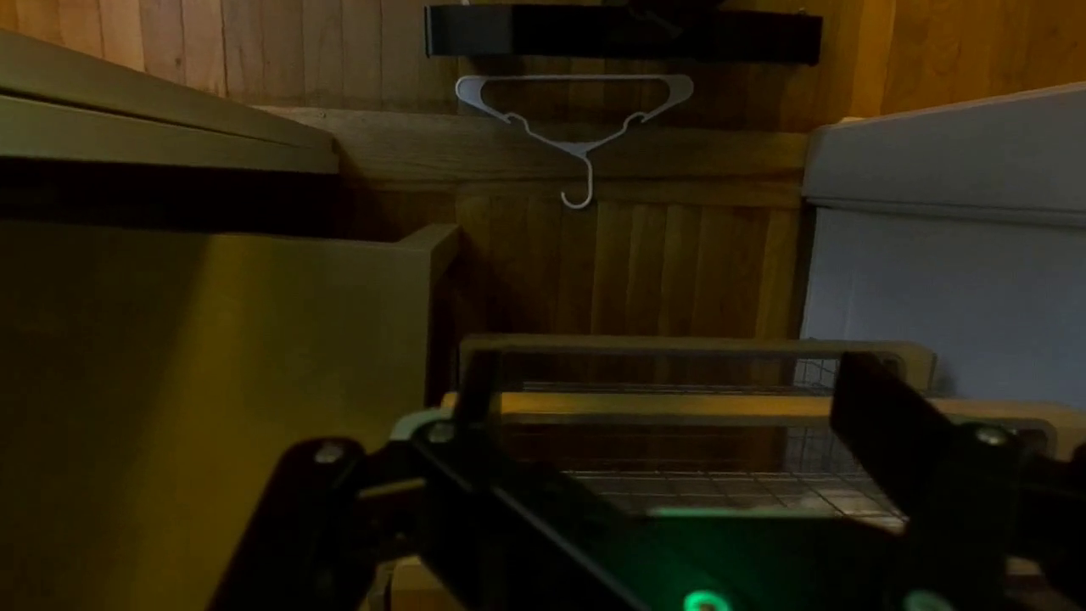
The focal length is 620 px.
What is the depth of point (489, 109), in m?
0.984
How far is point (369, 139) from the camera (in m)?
0.993
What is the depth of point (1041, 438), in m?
0.567
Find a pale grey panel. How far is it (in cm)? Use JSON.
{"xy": [943, 288], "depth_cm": 78.4}
